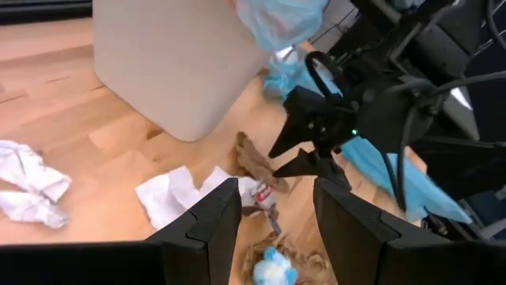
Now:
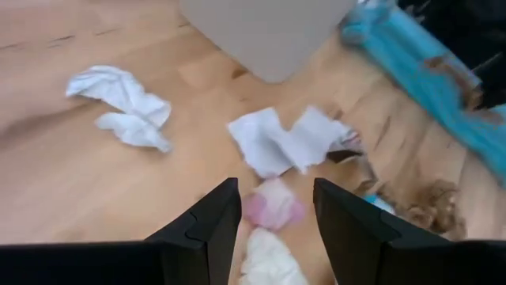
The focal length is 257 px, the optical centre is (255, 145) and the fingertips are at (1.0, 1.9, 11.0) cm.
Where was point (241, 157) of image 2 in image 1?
[148, 221]
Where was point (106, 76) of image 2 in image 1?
[1, 150]
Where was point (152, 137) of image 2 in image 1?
[43, 213]
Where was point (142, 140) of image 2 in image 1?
[33, 216]
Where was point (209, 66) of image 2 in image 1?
[123, 128]
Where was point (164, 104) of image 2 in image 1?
[63, 177]
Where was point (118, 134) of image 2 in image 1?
[7, 212]
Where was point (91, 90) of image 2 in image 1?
out of view
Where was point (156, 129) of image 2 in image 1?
[50, 203]
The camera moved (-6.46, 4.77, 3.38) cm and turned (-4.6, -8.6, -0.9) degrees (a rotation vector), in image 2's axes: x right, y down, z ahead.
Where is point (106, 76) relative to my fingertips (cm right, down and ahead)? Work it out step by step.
Same point in image 1: (1, 150)
Lens distortion: small
With the camera's turn undone = (1, 150) rotated by (4.6, 8.6, 0.9) degrees = (68, 127)
Shift in y = 127 - 76 = 51 px
Pixels from centre = 127 - 145 = -18 px
Depth = (focal length · move down - pixels from centre · move ahead) / shift = (257 · 4.77 - (-18) · 3.38) / 51 = (1225.89 - (-60.84)) / 51 = 1286.73 / 51 = 25.2 cm
Right of the camera = (x - centre x) · depth / focal length = (106 - 255) · 25.2 / 257 = -14.6 cm
Down from the camera = (y - centre y) · depth / focal length = (76 - 145) · 25.2 / 257 = -6.8 cm
Offset = (right, down, depth) - fingertips = (-14.6, -6.8, 25.2) - (1.0, 1.9, 11.0) = (-15.6, -8.7, 14.2) cm
Between the fingers? no
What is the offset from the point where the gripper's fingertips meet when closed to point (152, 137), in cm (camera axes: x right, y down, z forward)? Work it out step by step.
Same point in image 1: (43, 213)
Lens distortion: small
With the camera's turn undone = (43, 213) rotated by (4.6, 8.6, 0.9) degrees = (103, 183)
Shift in x = 103 - 152 = -49 px
Pixels from centre = 103 - 255 = -152 px
Depth = (focal length · move right - pixels from centre · move ahead) / shift = (257 · (-6.46) - (-152) · 3.38) / (-49) = (-1660.22 - (-513.76)) / (-49) = -1146.46 / (-49) = 23.4 cm
Right of the camera = (x - centre x) · depth / focal length = (152 - 255) · 23.4 / 257 = -9.4 cm
Down from the camera = (y - centre y) · depth / focal length = (137 - 145) · 23.4 / 257 = -0.7 cm
Offset = (right, down, depth) - fingertips = (-9.4, -0.7, 23.4) - (1.0, 1.9, 11.0) = (-10.4, -2.6, 12.4) cm
Between the fingers? no
